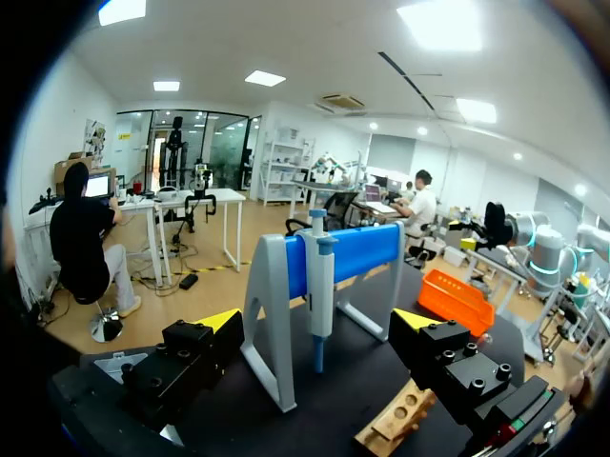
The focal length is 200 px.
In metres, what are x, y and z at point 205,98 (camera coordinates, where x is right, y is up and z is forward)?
(-2.739, 3.493, 3.591)

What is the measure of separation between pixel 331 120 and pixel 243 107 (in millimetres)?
2451

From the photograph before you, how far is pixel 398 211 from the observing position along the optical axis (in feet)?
7.824

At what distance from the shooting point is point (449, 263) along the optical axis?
304.8 centimetres

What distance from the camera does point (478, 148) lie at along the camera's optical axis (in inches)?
123.77

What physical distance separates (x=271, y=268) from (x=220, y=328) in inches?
4.40

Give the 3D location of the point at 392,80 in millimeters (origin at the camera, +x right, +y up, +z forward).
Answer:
(1104, 2275, 2094)

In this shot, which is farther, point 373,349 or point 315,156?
point 315,156

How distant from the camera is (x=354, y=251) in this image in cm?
28.3

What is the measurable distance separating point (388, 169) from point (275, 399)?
5.993 meters

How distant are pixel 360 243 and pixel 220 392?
1.119ft

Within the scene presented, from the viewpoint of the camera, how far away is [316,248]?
0.201 m

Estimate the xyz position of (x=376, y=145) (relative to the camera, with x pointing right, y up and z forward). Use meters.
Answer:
(1.844, 2.840, 5.511)

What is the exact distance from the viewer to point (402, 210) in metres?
2.371

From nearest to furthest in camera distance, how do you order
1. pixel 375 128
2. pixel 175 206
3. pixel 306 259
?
1. pixel 306 259
2. pixel 175 206
3. pixel 375 128

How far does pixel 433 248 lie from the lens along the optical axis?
3.255m

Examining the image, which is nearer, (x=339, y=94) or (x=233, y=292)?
(x=233, y=292)

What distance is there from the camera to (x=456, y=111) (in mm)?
2260

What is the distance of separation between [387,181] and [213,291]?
17.093ft

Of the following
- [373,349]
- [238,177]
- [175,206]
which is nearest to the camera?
[373,349]

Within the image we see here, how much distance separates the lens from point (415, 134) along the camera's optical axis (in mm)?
4292

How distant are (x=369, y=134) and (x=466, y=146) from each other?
313.6cm

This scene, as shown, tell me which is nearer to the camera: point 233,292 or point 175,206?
point 175,206
